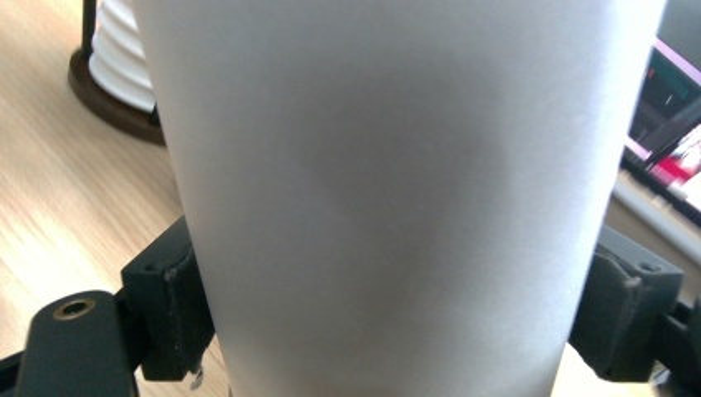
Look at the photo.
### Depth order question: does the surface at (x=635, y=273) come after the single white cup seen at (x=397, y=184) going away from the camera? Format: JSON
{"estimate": true}

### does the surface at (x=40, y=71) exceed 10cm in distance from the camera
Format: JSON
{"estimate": true}

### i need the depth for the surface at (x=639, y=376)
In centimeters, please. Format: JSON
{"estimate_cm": 6.8}

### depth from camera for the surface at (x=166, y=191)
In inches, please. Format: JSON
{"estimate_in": 8.0}

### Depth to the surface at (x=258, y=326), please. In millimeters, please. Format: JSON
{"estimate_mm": 60}

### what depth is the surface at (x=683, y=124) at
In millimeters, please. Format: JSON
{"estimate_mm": 1532}

